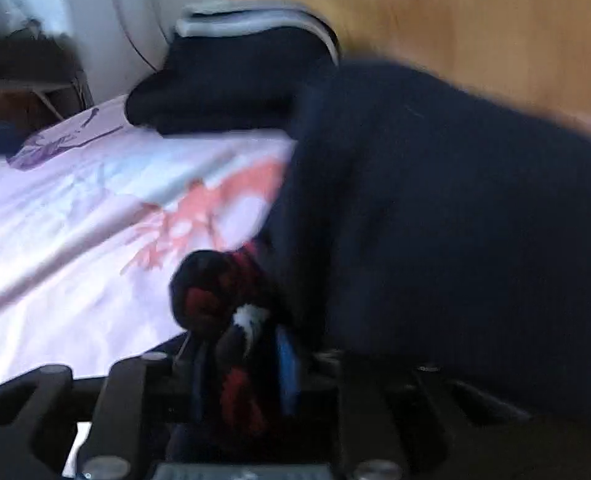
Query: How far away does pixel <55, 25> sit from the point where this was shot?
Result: About 58.1 centimeters.
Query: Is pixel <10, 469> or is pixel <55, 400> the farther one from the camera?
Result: Pixel <55, 400>.
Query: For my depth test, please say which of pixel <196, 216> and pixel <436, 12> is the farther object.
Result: Pixel <436, 12>.
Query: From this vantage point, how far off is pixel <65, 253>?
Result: About 26.7 centimeters.
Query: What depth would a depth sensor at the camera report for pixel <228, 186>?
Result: About 30.8 centimeters.
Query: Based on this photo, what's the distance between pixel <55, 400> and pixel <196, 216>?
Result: About 21.4 centimeters.
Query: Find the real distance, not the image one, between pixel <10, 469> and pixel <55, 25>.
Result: About 72.2 centimeters.
